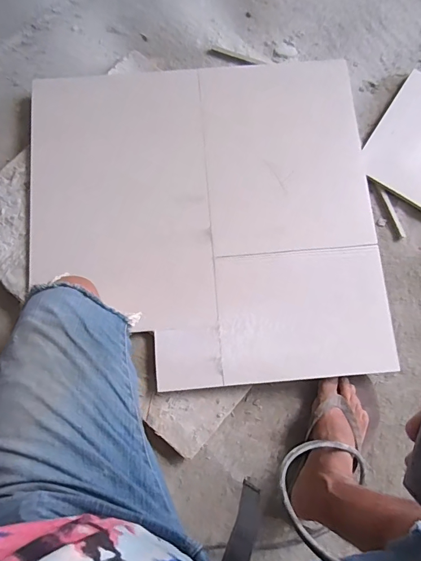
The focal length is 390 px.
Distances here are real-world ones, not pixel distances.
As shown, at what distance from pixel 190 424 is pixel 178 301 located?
0.200m

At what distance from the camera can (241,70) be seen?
0.738 metres

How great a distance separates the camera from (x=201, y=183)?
0.703 metres

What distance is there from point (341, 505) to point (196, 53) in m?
0.813

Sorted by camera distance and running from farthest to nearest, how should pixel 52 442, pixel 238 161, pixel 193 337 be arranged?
1. pixel 238 161
2. pixel 193 337
3. pixel 52 442

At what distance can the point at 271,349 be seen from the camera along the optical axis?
2.124ft

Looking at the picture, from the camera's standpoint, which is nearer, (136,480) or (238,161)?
(136,480)

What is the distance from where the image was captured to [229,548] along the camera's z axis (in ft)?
1.227

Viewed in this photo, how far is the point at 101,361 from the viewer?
19.53 inches

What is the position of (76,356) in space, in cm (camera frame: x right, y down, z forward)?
(-16.4, 9.3, 48.4)

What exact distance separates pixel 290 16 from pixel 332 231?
462 mm

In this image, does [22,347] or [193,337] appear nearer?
[22,347]

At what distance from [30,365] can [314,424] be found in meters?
0.428

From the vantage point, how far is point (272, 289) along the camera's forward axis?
0.660m

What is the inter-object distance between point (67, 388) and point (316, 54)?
29.83 inches

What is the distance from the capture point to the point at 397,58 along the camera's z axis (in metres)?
0.780

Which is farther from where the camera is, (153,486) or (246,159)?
(246,159)

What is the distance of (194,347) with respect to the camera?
2.113 feet

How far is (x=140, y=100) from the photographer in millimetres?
734

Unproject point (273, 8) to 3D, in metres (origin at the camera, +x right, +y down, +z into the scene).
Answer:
(0.126, -0.544, 0.790)

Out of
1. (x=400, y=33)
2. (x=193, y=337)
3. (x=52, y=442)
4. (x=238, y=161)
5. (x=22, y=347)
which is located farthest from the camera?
(x=400, y=33)

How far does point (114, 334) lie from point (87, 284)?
0.092m

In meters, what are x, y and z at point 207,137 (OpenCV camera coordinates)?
(-0.005, -0.262, 0.723)
